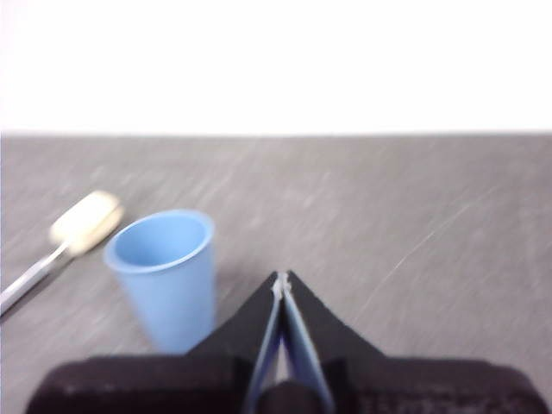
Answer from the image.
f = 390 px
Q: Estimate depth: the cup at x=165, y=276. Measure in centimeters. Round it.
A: 29
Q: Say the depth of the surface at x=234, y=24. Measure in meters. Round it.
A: 0.71
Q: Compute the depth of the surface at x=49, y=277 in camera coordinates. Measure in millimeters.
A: 457
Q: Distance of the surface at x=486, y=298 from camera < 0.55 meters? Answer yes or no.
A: Yes
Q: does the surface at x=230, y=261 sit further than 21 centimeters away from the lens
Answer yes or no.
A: Yes
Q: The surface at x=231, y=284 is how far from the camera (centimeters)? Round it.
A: 42
